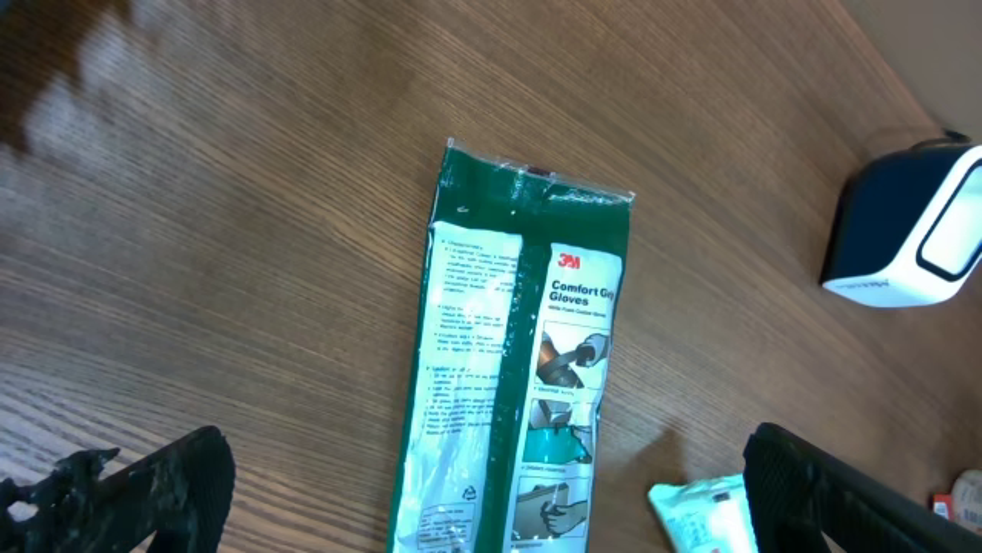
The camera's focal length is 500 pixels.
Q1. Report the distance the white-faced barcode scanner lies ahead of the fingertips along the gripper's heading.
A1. 26.0 centimeters

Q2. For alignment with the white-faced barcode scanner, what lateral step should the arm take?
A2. right 30.0 centimeters

